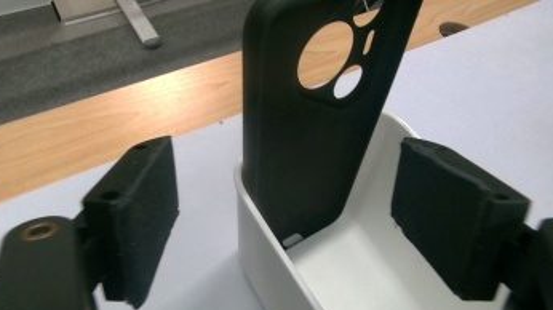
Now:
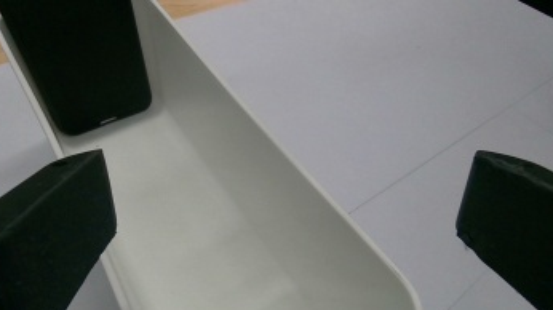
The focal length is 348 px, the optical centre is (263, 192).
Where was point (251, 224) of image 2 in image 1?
out of view
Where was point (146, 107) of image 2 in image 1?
[333, 220]
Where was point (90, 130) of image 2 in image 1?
hidden
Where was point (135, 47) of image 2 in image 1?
[354, 166]
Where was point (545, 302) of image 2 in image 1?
on the gripper
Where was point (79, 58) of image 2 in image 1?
[298, 190]
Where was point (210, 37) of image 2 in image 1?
hidden
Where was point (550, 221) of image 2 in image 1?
on the gripper
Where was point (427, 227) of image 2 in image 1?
out of view
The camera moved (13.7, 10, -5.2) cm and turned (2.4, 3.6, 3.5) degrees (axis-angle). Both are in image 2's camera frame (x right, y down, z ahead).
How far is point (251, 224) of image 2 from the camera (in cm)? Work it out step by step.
Match in image 1: out of view, so can't triangulate
Estimated depth: about 24.5 cm
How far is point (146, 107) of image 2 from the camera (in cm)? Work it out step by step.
Match in image 1: (333, 220)
Lens distortion: small
With the camera's turn undone = (333, 220) rotated by (-2.4, -3.6, -3.5) degrees = (313, 231)
Disparity in x = 313 - 146 = 167 px
Pixels from centre = 313 - 263 = 50 px
Depth = (focal length * move right - pixels from centre * move ahead) / disparity = (348 * 13.7 - 50 * (-5.2)) / 167 = (4767.6 - (-260)) / 167 = 5027.6 / 167 = 30.1 cm
